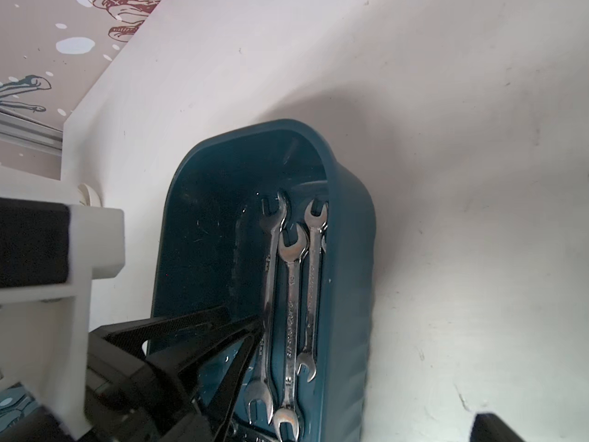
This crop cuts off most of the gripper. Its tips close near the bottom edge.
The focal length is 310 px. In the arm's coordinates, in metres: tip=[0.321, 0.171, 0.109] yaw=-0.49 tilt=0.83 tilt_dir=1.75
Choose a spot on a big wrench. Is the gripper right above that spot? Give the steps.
Big wrench: at (316, 222)
Spot straight below the gripper: (435, 373)
Offset right in the picture ≈ -0.083 m
Offset up in the picture ≈ 0.092 m
Picture right, in the arm's axes = (cos(yaw), sin(yaw)) = (cos(-0.49), sin(-0.49)) = (0.882, -0.471)
Picture up, in the arm's axes = (-sin(yaw), cos(yaw)) = (0.471, 0.882)
Move = offset right · picture right + offset up · picture up = -0.083 · (0.882, -0.471) + 0.092 · (0.471, 0.882) = (-0.030, 0.120) m
New position = tip + move = (0.321, 0.171) + (-0.030, 0.120) = (0.291, 0.291) m
Length of the move = √((-0.030)² + 0.120²) = 0.124 m
Lined up (within 0.02 m)? 0.124 ≥ 0.02, so no
